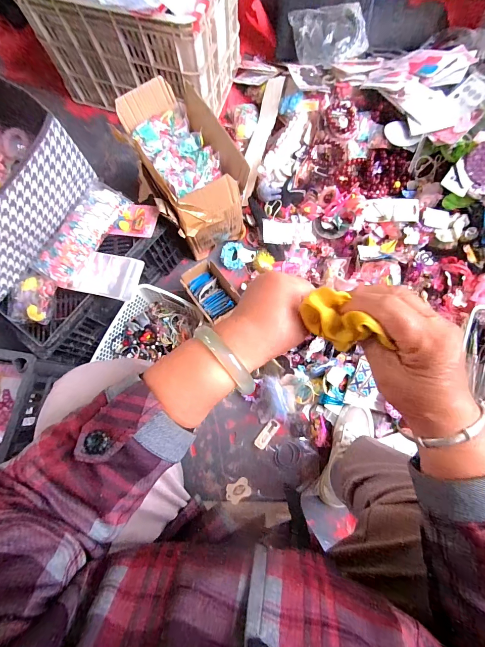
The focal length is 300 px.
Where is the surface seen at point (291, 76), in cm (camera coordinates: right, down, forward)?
(13.7, -68.8, 84.8)

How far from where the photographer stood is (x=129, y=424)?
0.235m

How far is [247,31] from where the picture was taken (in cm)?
96.4

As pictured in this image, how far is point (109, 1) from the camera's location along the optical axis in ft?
2.044

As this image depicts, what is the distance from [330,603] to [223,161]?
73.4cm

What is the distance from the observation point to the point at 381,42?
94.9cm

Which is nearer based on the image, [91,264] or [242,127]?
[91,264]

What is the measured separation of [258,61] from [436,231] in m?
0.785

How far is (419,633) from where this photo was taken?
22.9 cm

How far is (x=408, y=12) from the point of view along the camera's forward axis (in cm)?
92.8

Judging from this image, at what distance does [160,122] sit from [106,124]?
40.2 centimetres

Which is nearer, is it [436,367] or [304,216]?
[436,367]

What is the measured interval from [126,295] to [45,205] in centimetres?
22.6

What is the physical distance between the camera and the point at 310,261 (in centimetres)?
84.0

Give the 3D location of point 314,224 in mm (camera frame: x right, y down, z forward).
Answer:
(198, -270, 832)

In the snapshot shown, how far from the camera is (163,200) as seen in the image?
653mm

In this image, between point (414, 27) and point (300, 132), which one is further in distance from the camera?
point (414, 27)

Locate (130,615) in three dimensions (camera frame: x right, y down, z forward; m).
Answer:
(-0.072, 0.187, 0.195)

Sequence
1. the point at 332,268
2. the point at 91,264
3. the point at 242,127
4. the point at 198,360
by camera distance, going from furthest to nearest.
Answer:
the point at 242,127 > the point at 332,268 > the point at 91,264 > the point at 198,360

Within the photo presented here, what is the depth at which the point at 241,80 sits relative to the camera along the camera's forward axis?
99.8cm

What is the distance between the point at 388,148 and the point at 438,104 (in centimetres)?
15.9

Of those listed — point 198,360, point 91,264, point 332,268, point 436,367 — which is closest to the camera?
point 436,367

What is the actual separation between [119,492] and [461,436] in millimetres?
263
